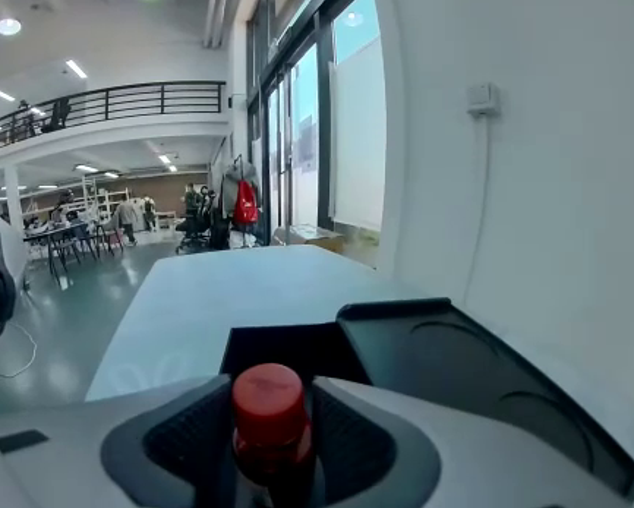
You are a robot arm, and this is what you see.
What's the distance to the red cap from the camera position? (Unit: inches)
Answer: 2.8 inches
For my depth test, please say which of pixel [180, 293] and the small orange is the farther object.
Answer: can't see any small orange
